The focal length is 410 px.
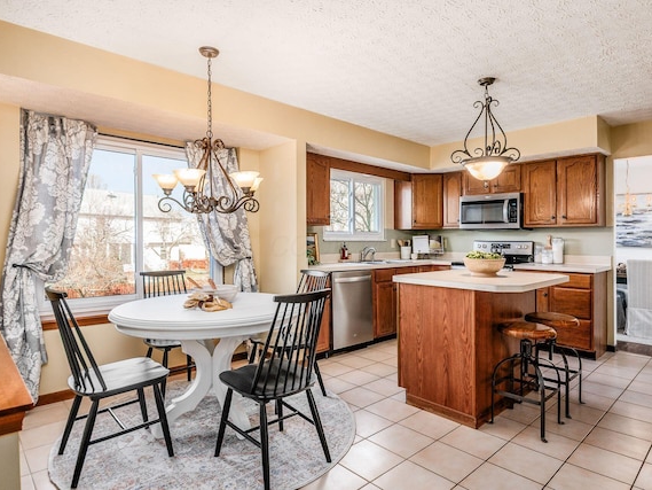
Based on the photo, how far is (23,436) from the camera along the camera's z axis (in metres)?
2.59

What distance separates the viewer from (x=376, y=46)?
106 inches

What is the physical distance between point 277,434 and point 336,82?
263 cm

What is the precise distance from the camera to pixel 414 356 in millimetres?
2962

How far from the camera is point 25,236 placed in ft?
9.87

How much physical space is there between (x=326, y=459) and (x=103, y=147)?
3.04 m

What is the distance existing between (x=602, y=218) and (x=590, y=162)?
24.6 inches

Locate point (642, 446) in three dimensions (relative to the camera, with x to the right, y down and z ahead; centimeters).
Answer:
(185, 118, 230)

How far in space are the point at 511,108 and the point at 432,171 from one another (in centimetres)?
177

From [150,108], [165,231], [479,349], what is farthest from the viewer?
[165,231]

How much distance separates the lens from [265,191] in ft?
14.3

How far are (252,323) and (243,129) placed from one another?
6.35 ft

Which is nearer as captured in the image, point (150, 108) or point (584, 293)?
point (150, 108)

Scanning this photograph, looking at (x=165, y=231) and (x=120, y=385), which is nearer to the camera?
(x=120, y=385)

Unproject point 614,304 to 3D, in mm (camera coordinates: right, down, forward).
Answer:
(3237, 668, 4419)

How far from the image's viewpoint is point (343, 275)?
432 cm

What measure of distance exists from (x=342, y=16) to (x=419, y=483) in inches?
101

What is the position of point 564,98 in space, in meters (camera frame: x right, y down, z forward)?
(2.14, -1.31, 3.55)

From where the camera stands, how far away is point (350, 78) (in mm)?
3213

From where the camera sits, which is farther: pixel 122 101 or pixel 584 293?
pixel 584 293

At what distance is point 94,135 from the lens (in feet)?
11.0

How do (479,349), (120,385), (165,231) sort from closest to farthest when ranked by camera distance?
(120,385)
(479,349)
(165,231)

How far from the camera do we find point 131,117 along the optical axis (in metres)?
3.23
